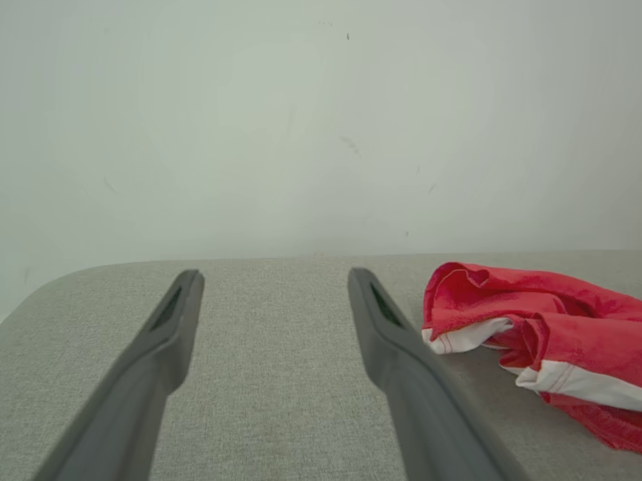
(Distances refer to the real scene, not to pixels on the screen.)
Input: distance the spot at (498, 74) and the spot at (7, 402)
Output: roughly 29.6 inches
Input: Depth reading at the spot at (366, 299)?
Output: roughly 3.6 inches
Input: Say the depth of the spot at (7, 402).
Output: roughly 9.3 inches
Input: Say which is more distant from the camera: the spot at (498, 74) or the spot at (255, 407).
Output: the spot at (498, 74)
Input: Not the pixel distance, the real one: how far is the spot at (236, 194) from the spot at (582, 194)?
Output: roughly 26.1 inches
Input: From the camera, how far is the spot at (582, 194)?
Output: roughly 30.4 inches
Input: Measure the straight-line distance from the spot at (255, 407) to the spot at (366, 299).
Output: roughly 7.2 inches
